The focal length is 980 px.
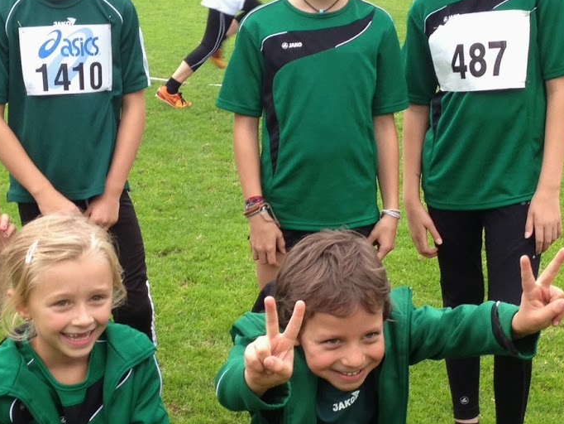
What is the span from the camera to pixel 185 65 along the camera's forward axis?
950 cm

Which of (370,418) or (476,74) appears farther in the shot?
(476,74)

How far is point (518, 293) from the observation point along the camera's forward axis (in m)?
3.45

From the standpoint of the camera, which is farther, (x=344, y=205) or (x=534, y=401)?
(x=534, y=401)

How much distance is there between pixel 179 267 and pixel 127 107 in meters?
2.26

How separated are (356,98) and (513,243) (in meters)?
0.78

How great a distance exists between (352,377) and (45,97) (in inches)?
67.1

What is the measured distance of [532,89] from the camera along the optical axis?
3.46m

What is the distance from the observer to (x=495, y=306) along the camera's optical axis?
255 centimetres

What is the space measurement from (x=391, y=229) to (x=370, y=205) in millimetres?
123

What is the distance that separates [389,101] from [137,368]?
1.35 m

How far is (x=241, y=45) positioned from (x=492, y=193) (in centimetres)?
103

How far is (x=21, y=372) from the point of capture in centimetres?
251

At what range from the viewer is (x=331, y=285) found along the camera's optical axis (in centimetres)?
234

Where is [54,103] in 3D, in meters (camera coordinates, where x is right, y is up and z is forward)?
(-0.81, 0.39, 3.53)

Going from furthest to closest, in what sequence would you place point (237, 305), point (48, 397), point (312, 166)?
point (237, 305), point (312, 166), point (48, 397)

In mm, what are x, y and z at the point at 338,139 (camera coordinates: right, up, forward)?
(194, 246, 3350)

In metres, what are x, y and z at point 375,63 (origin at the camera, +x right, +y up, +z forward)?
(0.32, 0.51, 3.38)

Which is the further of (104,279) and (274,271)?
(274,271)

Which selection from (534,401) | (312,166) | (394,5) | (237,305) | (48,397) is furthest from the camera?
(394,5)

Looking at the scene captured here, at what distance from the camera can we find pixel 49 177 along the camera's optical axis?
3587 mm

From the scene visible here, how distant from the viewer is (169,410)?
4359 mm

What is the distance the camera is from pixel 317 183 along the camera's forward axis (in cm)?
339
